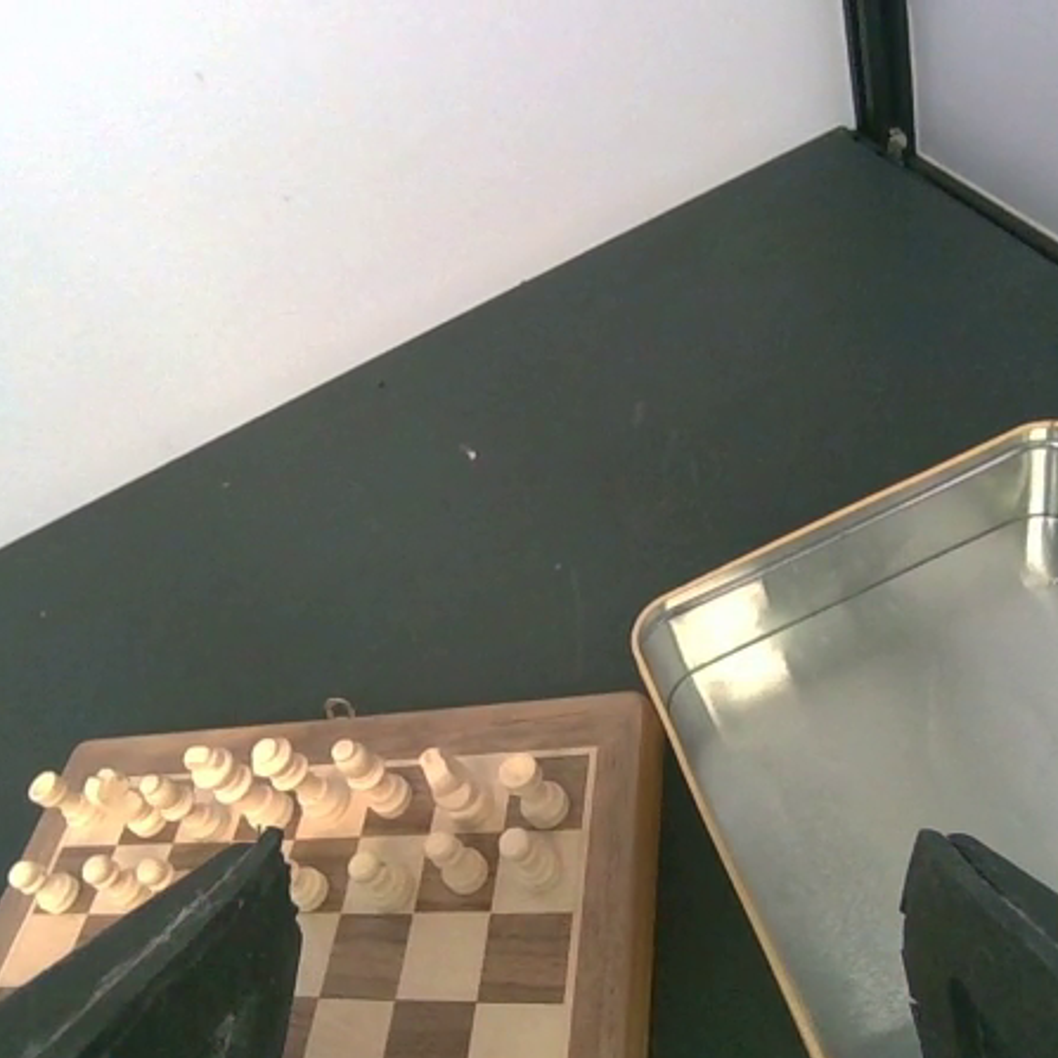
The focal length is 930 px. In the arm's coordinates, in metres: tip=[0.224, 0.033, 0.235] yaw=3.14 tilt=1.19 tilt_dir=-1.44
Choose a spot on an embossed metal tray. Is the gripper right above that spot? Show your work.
Embossed metal tray: pixel (1016, 652)
Where the gripper would land: below the image
Gap right in the image ~ 0.093 m
Gap up in the image ~ 0.167 m
Image right, in the arm's axes = (cos(yaw), sin(yaw)) = (cos(3.14), sin(3.14)) = (-1.000, 0.002)
Image up, in the arm's axes = (-sin(yaw), cos(yaw)) = (-0.002, -1.000)
Move = gap right * image right + gap up * image up = 0.093 * (-1.000, 0.002) + 0.167 * (-0.002, -1.000) = (-0.093, -0.167) m
Goal = tip + move = (0.224, 0.033) + (-0.093, -0.167) = (0.131, -0.134) m
Length of the move = sqrt((-0.093)**2 + (-0.167)**2) = 0.191 m
Lined up (within 0.02 m)? 0.191 >= 0.02, so no
